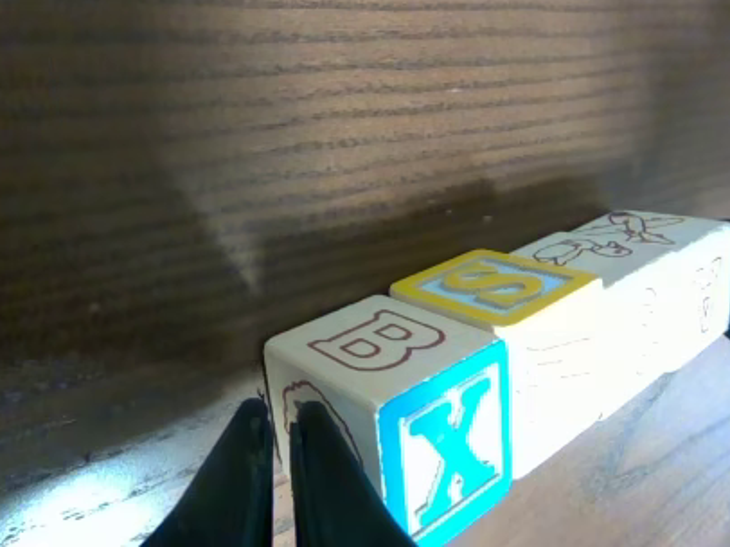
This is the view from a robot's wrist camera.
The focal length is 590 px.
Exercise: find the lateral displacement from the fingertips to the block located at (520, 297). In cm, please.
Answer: right: 4.4
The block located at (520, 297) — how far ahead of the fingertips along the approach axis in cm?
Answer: 1.9
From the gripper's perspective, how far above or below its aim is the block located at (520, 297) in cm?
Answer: up: 1.3
